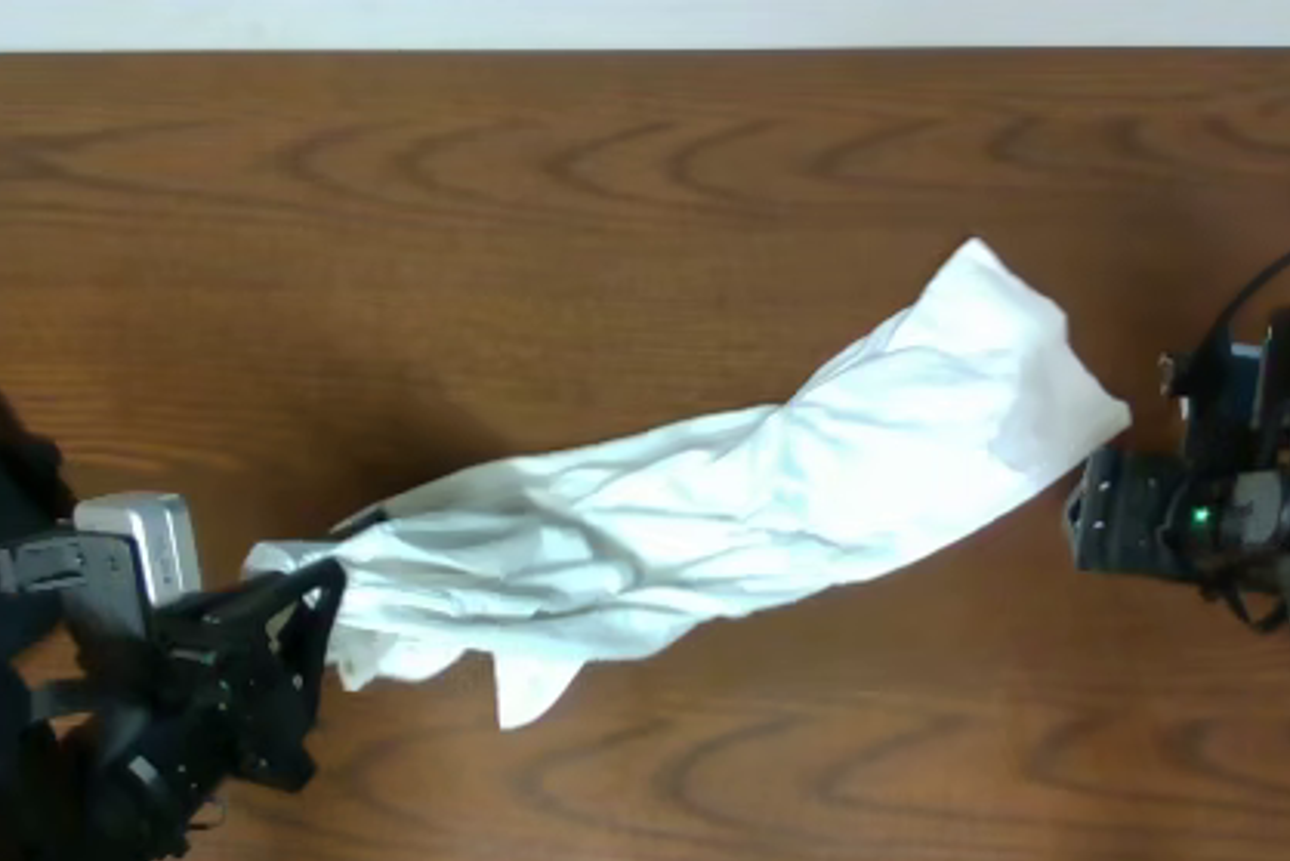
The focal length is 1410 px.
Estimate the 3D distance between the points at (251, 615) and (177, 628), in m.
0.031
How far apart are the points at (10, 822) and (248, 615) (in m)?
0.134
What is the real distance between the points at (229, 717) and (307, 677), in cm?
5.9
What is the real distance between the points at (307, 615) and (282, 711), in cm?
5.6
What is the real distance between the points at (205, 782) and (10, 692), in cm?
10.7
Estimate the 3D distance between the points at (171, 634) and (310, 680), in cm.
6.4
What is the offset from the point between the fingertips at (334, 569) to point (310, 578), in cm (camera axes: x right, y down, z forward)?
-0.7, 0.4, -2.2
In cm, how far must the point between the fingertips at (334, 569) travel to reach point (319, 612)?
2.4
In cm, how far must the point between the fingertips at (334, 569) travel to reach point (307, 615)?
2.5
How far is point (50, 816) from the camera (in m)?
0.483
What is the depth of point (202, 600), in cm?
59.3
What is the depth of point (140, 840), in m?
0.532
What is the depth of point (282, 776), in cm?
56.1
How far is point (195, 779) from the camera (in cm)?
55.0
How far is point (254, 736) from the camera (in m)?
0.549
